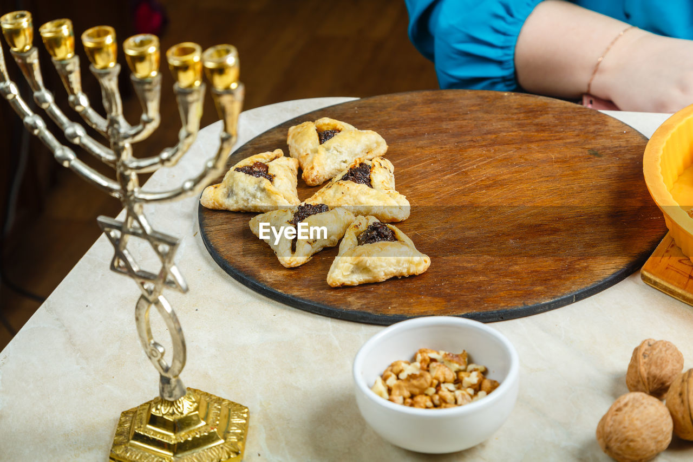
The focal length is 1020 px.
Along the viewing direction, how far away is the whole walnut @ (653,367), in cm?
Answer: Around 61.5 centimeters.
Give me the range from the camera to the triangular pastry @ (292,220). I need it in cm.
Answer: Around 80.1 centimeters.
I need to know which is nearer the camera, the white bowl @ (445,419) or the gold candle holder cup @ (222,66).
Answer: The gold candle holder cup.
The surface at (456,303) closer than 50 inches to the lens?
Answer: Yes.
